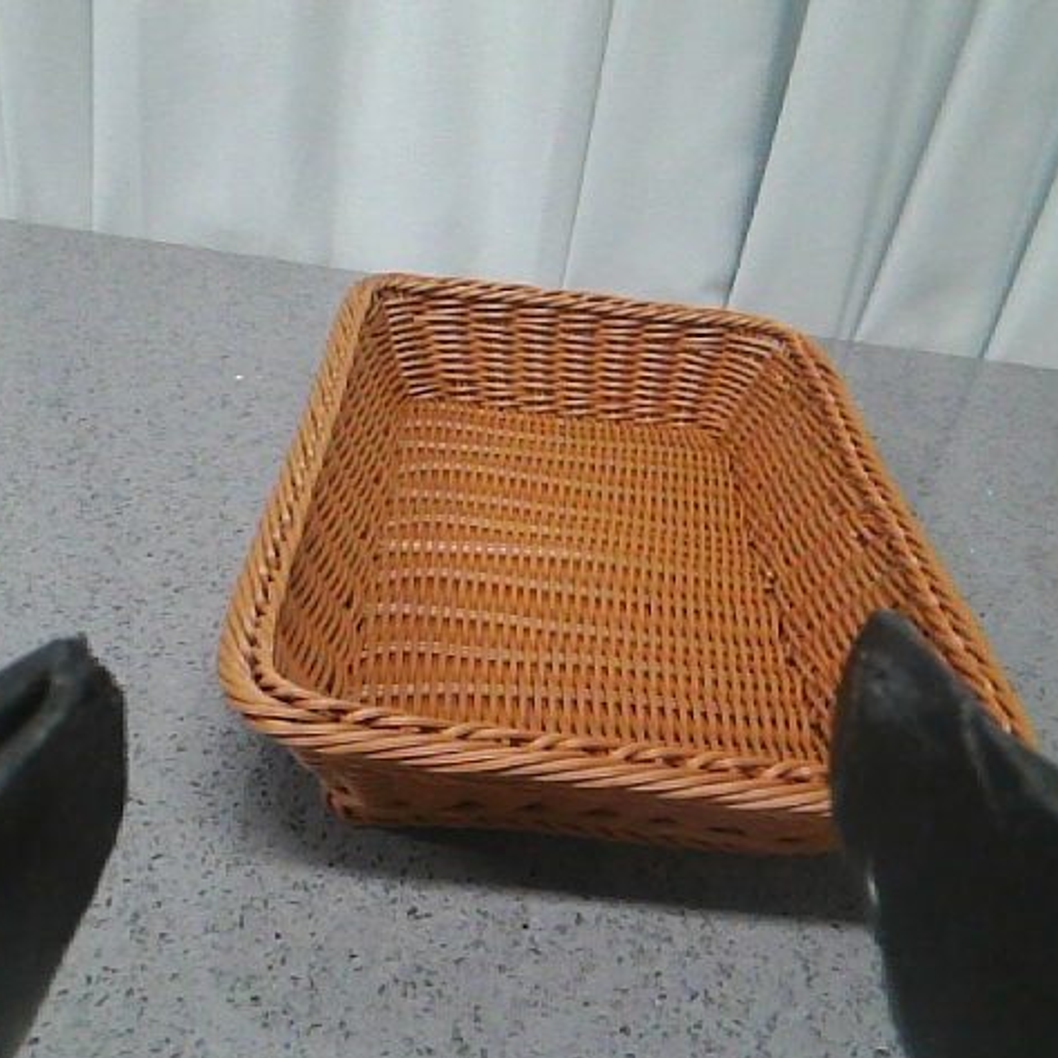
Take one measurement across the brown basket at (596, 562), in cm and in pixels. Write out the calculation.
Physical size: about 24.6 cm
Edge pixels: (252, 539), (955, 591)
Size in the image = sqrt((955 - 252)^2 + (591 - 539)^2) = 705 px
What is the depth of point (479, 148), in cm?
71.0
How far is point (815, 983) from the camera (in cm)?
32.5
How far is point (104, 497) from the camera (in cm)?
48.2
